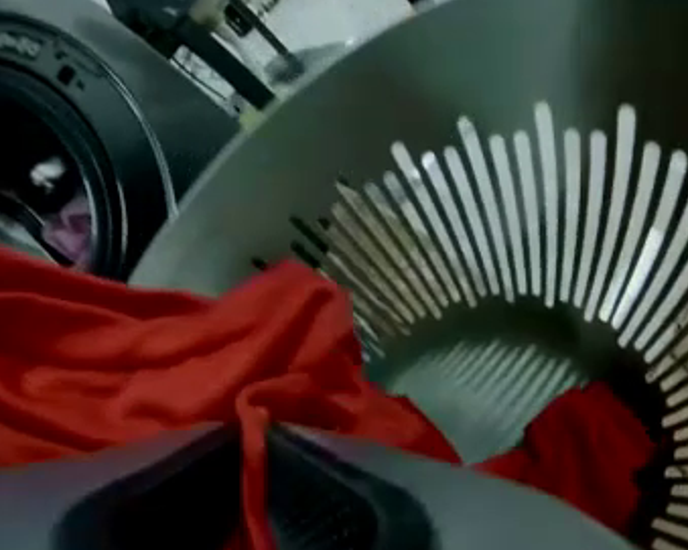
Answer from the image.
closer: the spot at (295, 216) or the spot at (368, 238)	spot at (295, 216)
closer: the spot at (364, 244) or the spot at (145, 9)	spot at (364, 244)
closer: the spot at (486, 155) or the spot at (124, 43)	spot at (486, 155)
